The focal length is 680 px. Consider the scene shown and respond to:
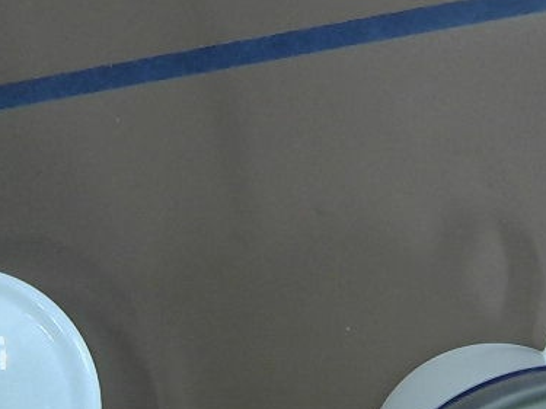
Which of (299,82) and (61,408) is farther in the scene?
(299,82)

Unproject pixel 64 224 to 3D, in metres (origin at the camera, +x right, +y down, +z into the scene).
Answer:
(-0.082, 0.008, 0.275)

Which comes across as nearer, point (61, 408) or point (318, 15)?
point (61, 408)

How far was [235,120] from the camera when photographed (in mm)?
269

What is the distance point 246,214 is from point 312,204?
0.026 metres

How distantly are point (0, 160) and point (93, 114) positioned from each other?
0.042 m

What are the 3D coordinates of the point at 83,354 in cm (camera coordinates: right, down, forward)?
(-7.1, 5.6, 25.5)

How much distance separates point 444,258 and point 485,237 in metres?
0.017

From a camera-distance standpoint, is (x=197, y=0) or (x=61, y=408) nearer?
(x=61, y=408)

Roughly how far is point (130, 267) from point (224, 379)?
58 millimetres

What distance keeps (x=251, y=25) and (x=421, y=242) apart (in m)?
0.107

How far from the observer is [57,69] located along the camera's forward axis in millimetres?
279

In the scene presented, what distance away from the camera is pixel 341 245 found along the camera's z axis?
0.261 m

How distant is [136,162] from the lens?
10.74 inches

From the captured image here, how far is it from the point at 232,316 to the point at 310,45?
0.110 metres

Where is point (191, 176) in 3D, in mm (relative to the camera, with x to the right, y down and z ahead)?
(-32, -11, 270)

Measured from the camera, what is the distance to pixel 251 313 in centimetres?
26.3

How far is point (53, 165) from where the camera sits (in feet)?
0.909

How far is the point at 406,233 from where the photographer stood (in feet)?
0.846

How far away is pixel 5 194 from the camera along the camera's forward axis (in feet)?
0.914

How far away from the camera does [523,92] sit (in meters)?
0.256
